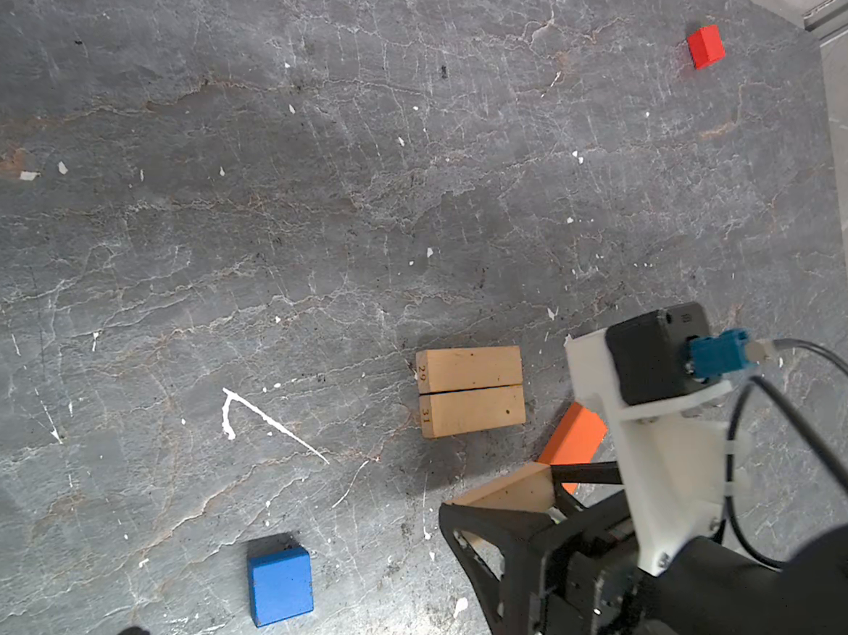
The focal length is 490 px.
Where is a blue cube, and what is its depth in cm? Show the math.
Position in the image: (280, 575)
Endpoints: (250, 589), (311, 583)
Size in the image = sqrt((311 - 250)^2 + (589 - 583)^2) = 61 px
True size ≈ 3.0 cm
Distance = focal length * true size / size in the image = 490 * 3.0 / 61 = 24.1 cm
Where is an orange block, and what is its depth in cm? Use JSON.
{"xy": [580, 433], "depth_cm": 35.5}
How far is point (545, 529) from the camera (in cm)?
20.0
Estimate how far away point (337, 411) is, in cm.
28.6
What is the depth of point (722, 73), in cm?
50.9
